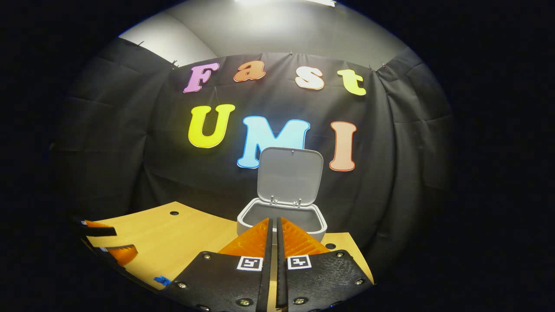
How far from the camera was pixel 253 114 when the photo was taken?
71.5 cm

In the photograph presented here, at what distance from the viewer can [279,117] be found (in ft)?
2.28

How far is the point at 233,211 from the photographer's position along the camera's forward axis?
713mm

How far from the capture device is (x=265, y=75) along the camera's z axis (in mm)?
711

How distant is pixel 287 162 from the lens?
1.328 ft

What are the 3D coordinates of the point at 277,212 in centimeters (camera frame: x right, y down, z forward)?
(0.9, 19.0, 41.7)

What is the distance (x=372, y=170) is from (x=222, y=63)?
1315 millimetres

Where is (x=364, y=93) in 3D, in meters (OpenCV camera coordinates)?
(0.567, -0.478, 0.644)

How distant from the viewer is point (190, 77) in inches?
29.30

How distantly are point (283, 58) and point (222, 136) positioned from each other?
73.7cm

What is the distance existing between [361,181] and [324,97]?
56.6 cm

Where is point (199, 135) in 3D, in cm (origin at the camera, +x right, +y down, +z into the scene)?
(-44.9, -16.6, 72.9)

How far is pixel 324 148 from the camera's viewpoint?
669 millimetres

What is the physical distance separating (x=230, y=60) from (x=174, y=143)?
2.667 feet

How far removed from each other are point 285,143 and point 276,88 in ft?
1.24

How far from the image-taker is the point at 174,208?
655 millimetres

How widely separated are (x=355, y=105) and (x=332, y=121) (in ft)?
0.70

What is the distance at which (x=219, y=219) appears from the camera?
686 millimetres
